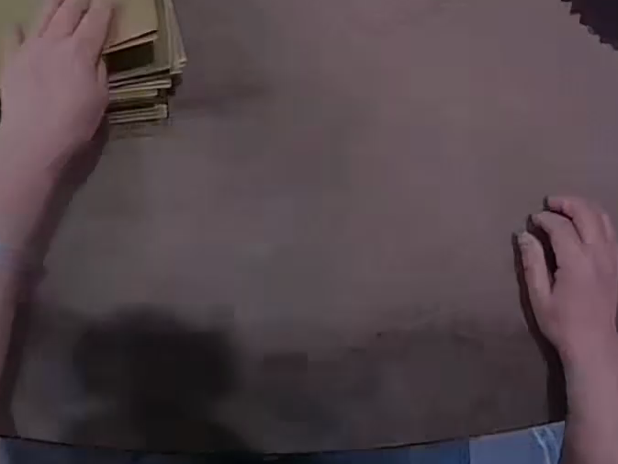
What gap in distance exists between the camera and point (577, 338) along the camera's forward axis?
0.403m

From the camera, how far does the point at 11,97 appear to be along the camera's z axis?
13.73 inches

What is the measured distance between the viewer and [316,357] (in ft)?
1.397

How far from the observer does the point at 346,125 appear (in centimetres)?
46.1

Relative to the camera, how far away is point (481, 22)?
488 mm

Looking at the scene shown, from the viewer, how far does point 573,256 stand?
0.414 m

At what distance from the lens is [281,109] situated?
0.465 meters

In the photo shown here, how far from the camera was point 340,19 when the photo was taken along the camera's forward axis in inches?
18.94

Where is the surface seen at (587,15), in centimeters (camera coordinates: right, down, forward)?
(30.2, -21.3, 51.2)

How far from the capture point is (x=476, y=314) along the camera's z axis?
44.2 cm
